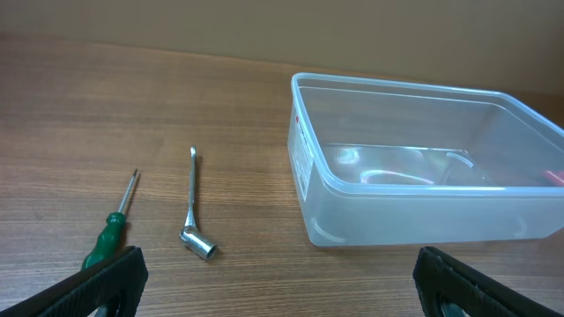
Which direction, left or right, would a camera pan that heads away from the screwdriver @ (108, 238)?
Right
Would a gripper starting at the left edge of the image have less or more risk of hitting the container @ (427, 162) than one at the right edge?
Less
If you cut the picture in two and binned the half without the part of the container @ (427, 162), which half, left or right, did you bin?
Left
